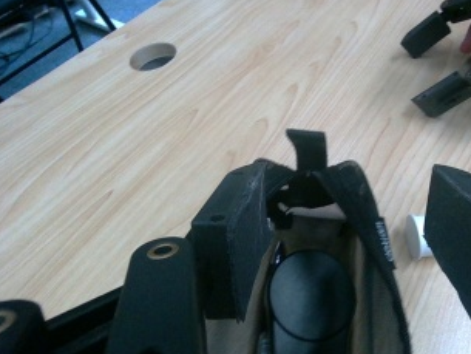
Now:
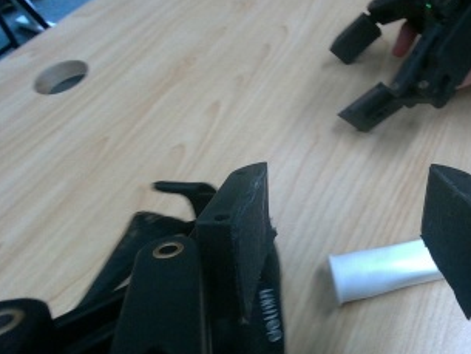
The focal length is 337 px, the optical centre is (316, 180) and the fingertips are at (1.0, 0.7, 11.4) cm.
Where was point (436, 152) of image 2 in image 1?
out of view
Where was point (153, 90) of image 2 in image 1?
[236, 71]
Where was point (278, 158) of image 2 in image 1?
[354, 135]
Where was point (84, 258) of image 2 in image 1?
[183, 207]
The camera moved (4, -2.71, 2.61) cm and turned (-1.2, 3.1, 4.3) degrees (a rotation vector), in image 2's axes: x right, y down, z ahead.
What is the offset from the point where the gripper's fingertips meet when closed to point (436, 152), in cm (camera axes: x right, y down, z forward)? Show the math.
In image 1: out of view, so can't triangulate
Depth by eye ≈ 23.5 cm
Right of the camera = (x - centre x) · depth / focal length = (436 - 316) · 23.5 / 337 = 8.4 cm
Down from the camera = (y - centre y) · depth / focal length = (152 - 180) · 23.5 / 337 = -2.0 cm
From the fingertips = (right, down, depth) - fingertips = (8.4, -2.0, 23.5) - (1.0, 0.7, 11.4) = (7.4, -2.7, 12.1) cm
Between the fingers? no
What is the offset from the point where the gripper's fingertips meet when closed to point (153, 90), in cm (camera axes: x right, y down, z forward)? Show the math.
In image 1: (236, 71)
Lens distortion: small
Without the rotation = (236, 71) rotated by (1.2, -3.1, -4.3) degrees = (207, 69)
Shift in x = 207 - 153 = 54 px
Pixels from centre = 207 - 316 = -109 px
Depth = (focal length · move right - pixels from centre · move ahead) / shift = (337 · 4 - (-109) · 2.61) / 54 = (1348 - (-284.49)) / 54 = 1632.49 / 54 = 30.2 cm
Right of the camera ≈ -14.8 cm
Down from the camera ≈ -8.1 cm
From the fingertips = (right, down, depth) - fingertips = (-14.8, -8.1, 30.2) - (1.0, 0.7, 11.4) = (-15.8, -8.8, 18.8) cm
Between the fingers? no
